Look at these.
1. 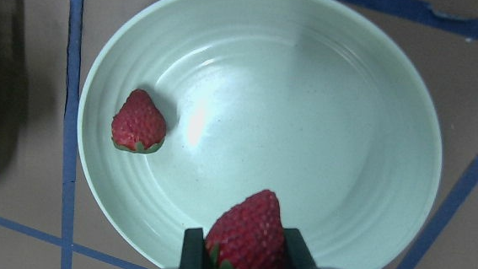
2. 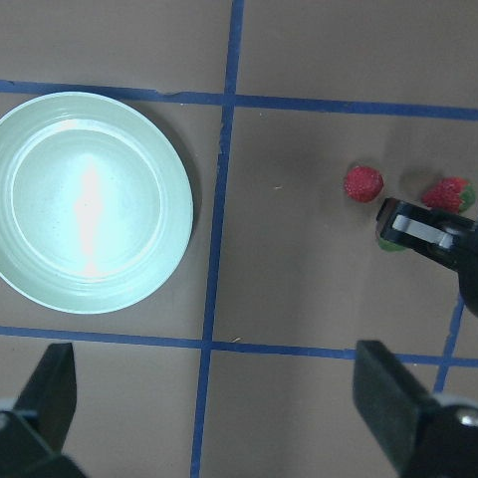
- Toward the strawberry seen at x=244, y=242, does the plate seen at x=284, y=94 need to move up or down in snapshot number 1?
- Down.
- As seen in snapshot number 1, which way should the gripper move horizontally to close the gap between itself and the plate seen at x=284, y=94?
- Right.
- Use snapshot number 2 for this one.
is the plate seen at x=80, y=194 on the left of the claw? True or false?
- True.
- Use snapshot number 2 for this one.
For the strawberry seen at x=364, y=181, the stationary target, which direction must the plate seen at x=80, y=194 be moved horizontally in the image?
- Right.
